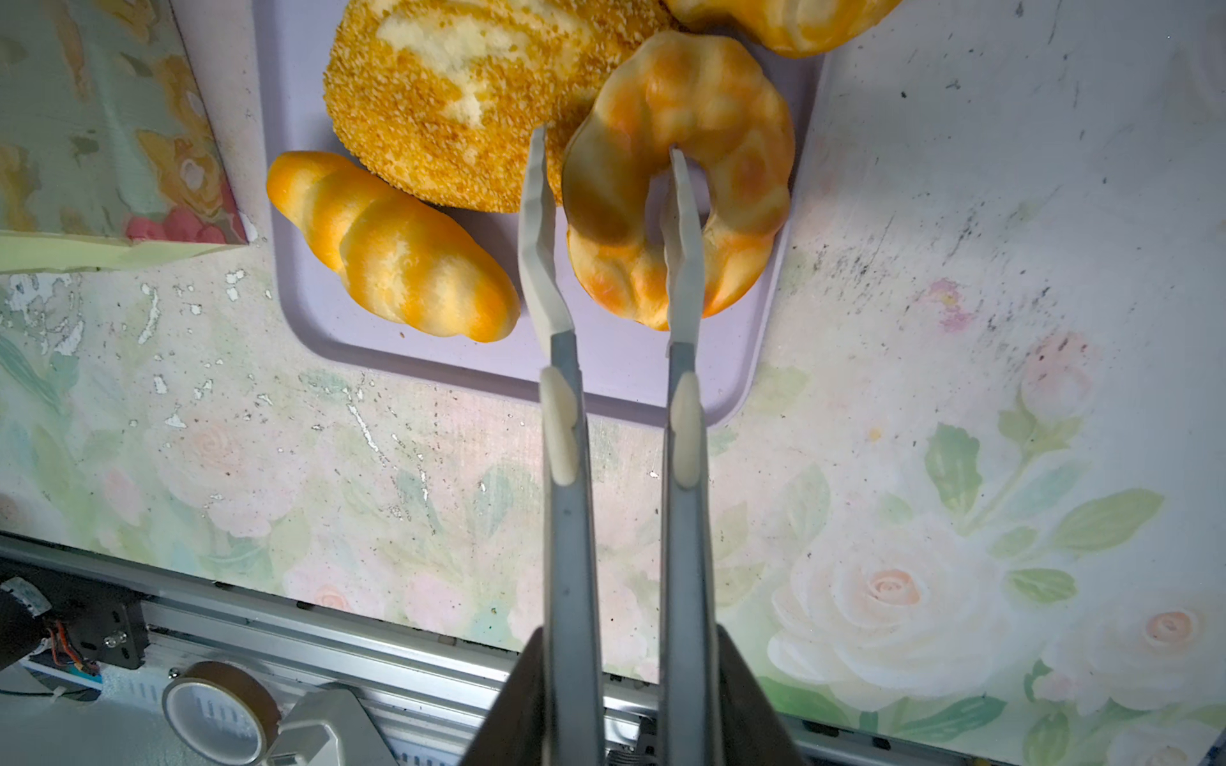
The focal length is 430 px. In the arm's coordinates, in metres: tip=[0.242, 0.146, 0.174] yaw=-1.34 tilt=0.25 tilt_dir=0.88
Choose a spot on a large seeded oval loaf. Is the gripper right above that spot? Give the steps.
Large seeded oval loaf: at (432, 100)
Going straight down, the gripper lands at: (661, 422)
Error right in the image ~ -0.088 m
Error up in the image ~ 0.135 m
Image right, in the arm's axes = (cos(yaw), sin(yaw)) = (cos(-1.34), sin(-1.34)) = (0.229, -0.973)
Image up, in the arm's axes = (-sin(yaw), cos(yaw)) = (0.973, 0.229)
Move = error right * image right + error up * image up = -0.088 * (0.229, -0.973) + 0.135 * (0.973, 0.229) = (0.111, 0.117) m
Target = tip + move = (0.242, 0.146) + (0.111, 0.117) = (0.353, 0.263) m
Distance to move = sqrt(0.111**2 + 0.117**2) = 0.161 m
Lined up (within 0.02 m)? 0.161 >= 0.02, so no
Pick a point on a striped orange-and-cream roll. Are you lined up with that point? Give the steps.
Striped orange-and-cream roll: at (397, 251)
Going straight down, the gripper lands at: (661, 422)
Error right in the image ~ -0.119 m
Error up in the image ~ 0.083 m
Image right, in the arm's axes = (cos(yaw), sin(yaw)) = (cos(-1.34), sin(-1.34)) = (0.229, -0.973)
Image up, in the arm's axes = (-sin(yaw), cos(yaw)) = (0.973, 0.229)
Move = error right * image right + error up * image up = -0.119 * (0.229, -0.973) + 0.083 * (0.973, 0.229) = (0.054, 0.135) m
Target = tip + move = (0.242, 0.146) + (0.054, 0.135) = (0.296, 0.281) m
Distance to move = sqrt(0.054**2 + 0.135**2) = 0.145 m
Lined up (within 0.02 m)? 0.145 >= 0.02, so no
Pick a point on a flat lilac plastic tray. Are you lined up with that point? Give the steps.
Flat lilac plastic tray: at (630, 371)
Going straight down, the gripper lands at: (661, 422)
Error right in the image ~ -0.018 m
Error up in the image ~ 0.025 m
Image right, in the arm's axes = (cos(yaw), sin(yaw)) = (cos(-1.34), sin(-1.34)) = (0.229, -0.973)
Image up, in the arm's axes = (-sin(yaw), cos(yaw)) = (0.973, 0.229)
Move = error right * image right + error up * image up = -0.018 * (0.229, -0.973) + 0.025 * (0.973, 0.229) = (0.020, 0.023) m
Target = tip + move = (0.242, 0.146) + (0.020, 0.023) = (0.262, 0.169) m
Distance to move = sqrt(0.020**2 + 0.023**2) = 0.030 m
Lined up (within 0.02 m)? 0.030 >= 0.02, so no
